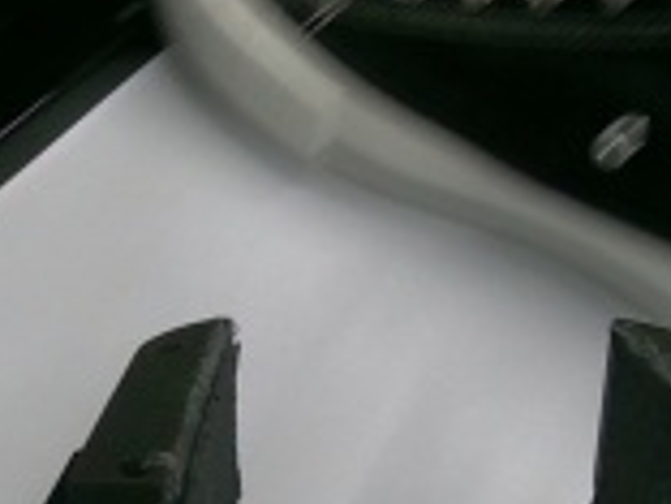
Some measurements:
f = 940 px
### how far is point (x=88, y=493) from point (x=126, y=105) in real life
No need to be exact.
Approx. 20 cm.

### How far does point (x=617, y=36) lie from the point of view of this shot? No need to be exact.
Approx. 20 cm.

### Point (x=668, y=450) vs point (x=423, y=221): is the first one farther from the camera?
No.

